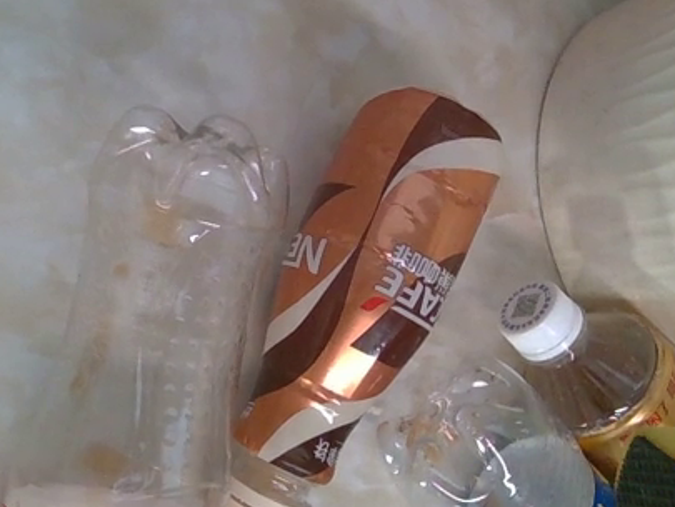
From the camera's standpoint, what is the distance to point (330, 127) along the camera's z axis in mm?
272

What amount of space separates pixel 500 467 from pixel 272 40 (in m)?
0.188

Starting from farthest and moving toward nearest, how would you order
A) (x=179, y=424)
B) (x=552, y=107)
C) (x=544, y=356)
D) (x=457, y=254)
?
(x=552, y=107) → (x=544, y=356) → (x=457, y=254) → (x=179, y=424)

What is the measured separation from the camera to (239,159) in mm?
202

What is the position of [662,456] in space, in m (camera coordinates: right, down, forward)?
(0.042, 0.026, 0.089)

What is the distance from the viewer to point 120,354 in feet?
0.581

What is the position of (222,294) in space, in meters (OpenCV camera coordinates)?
(-0.034, 0.012, 0.190)

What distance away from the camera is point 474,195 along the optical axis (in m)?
0.228

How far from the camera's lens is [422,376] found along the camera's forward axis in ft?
0.945

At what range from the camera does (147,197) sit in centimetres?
19.8

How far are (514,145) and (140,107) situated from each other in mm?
188

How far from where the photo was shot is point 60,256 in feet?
0.700

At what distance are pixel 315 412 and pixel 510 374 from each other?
0.088 meters

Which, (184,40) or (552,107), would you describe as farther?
(552,107)

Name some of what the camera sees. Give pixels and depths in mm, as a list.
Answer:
- red-label bottle (150, 344): 180 mm

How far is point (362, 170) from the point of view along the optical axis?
0.736ft

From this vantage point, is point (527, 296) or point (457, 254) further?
point (527, 296)

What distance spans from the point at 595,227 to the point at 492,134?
105 millimetres
